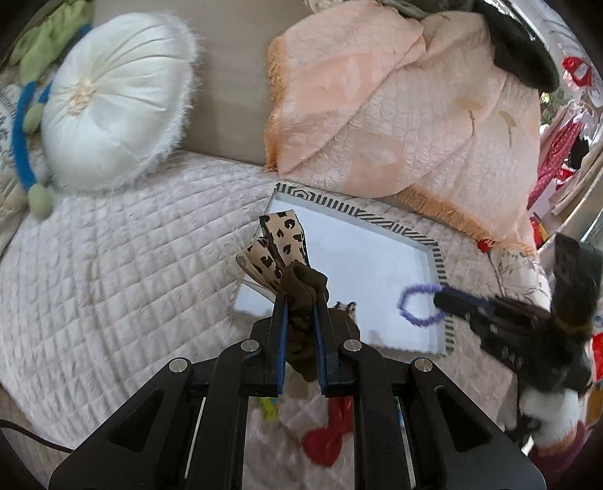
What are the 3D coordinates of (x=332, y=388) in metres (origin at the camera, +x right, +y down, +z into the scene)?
(0.011, 0.046, 0.064)

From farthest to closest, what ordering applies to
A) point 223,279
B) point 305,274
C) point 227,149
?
point 227,149 > point 223,279 > point 305,274

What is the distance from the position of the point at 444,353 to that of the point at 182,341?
0.349 meters

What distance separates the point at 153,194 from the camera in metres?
0.340

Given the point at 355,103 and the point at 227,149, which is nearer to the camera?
the point at 355,103

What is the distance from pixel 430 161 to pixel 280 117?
0.945 ft

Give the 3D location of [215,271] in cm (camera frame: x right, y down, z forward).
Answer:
(-11.2, 3.2, 29.6)

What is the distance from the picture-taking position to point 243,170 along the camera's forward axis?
44.5cm

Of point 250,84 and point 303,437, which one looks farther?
point 250,84

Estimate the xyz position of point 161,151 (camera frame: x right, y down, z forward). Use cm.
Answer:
(-22.8, -15.9, 31.3)

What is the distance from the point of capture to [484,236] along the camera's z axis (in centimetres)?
53.2

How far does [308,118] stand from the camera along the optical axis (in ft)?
1.130

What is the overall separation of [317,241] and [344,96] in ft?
0.823

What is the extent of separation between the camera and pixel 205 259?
30.3 cm

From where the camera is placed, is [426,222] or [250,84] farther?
[426,222]

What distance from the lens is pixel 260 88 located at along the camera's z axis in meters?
0.359

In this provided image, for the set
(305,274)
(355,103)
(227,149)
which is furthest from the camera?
(227,149)

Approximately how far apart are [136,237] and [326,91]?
1.242 ft

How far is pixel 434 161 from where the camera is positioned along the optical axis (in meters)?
0.371

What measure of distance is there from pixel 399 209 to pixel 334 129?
0.239m

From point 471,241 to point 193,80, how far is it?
0.766 meters

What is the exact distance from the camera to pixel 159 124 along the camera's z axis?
0.937 feet

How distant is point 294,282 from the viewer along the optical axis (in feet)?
0.446
